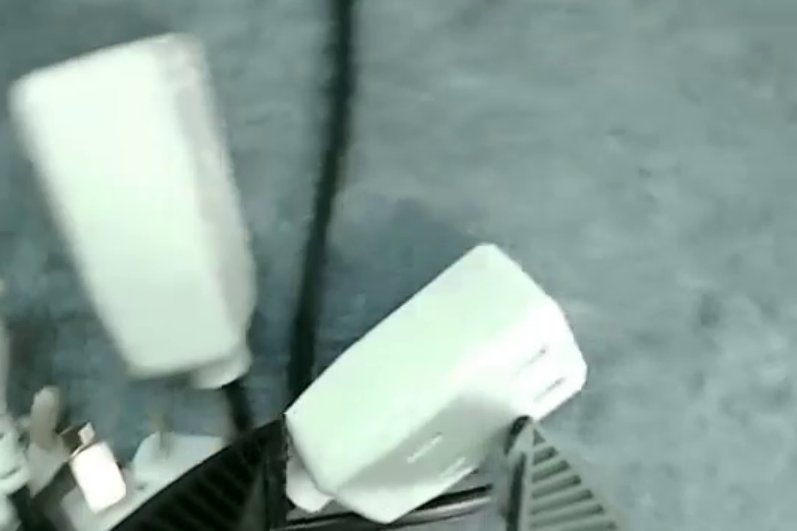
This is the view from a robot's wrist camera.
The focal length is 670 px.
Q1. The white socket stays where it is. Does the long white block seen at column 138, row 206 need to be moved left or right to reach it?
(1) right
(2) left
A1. (1)

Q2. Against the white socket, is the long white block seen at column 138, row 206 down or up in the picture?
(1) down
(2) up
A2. (2)

